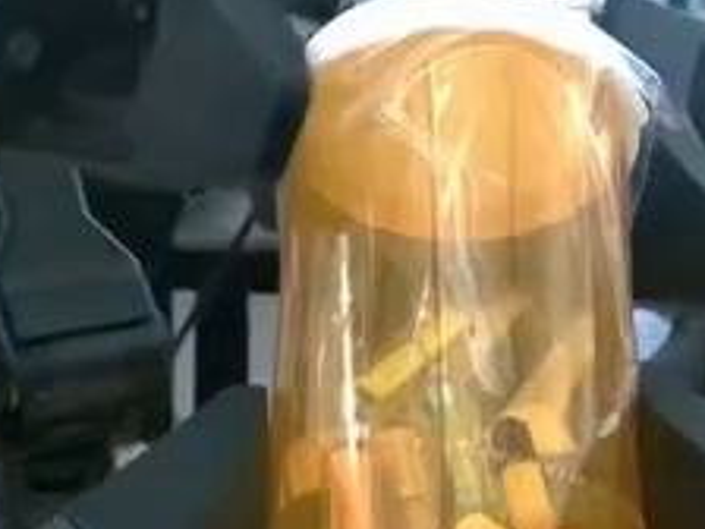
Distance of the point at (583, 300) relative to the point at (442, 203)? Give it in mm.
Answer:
17 mm or so.
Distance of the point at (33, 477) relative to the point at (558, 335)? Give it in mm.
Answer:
418 mm or so.
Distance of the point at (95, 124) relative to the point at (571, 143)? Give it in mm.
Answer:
84 mm or so.
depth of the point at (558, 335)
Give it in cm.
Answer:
It's 9.9 cm away.
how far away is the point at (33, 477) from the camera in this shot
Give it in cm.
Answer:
I'd say 47.1 cm.
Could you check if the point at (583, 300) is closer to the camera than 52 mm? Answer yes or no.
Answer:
No.
